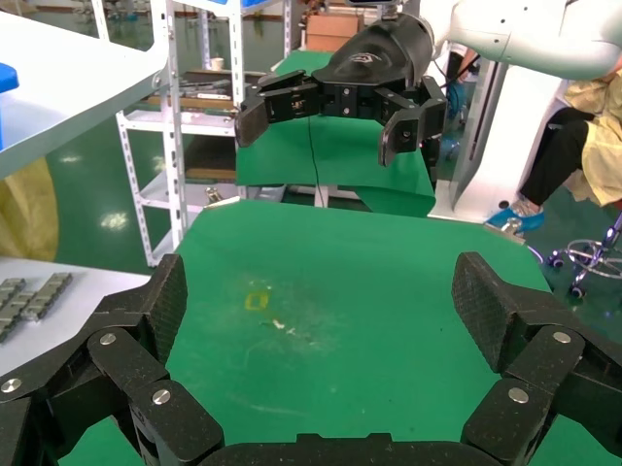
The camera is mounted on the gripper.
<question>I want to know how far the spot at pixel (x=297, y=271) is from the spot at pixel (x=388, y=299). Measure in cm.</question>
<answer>Approximately 14.3cm</answer>
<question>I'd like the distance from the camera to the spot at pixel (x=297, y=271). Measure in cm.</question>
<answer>Approximately 65.9cm</answer>
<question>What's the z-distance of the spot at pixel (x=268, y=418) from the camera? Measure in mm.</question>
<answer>Approximately 444mm</answer>
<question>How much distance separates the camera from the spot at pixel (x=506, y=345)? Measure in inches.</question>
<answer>Approximately 5.0in</answer>
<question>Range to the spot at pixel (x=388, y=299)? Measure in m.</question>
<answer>Approximately 0.623m</answer>
